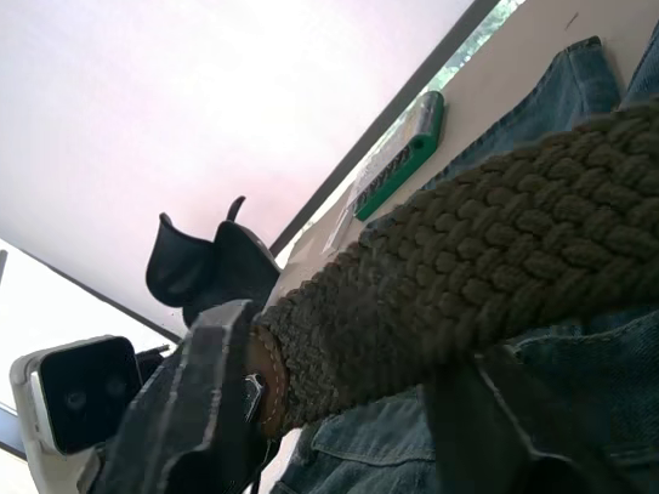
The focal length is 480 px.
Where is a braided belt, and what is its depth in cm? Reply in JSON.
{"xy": [494, 268], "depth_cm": 7.2}
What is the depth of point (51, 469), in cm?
17.8
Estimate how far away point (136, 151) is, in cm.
116.4
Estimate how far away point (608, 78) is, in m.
0.28
